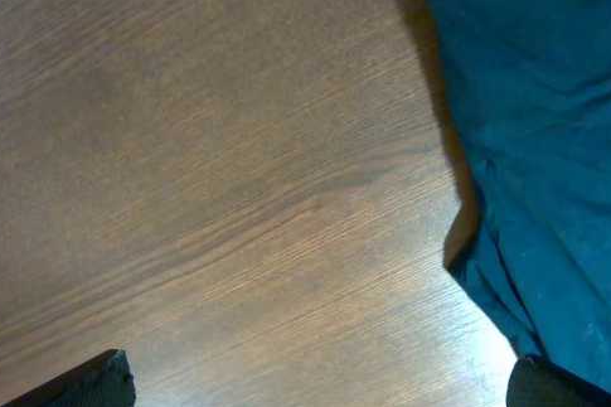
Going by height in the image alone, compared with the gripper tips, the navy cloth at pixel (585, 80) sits higher.
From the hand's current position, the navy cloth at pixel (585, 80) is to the right.
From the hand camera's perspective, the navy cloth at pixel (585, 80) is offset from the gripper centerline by 0.047 metres up.
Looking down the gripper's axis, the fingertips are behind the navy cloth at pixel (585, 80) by 0.209 metres.
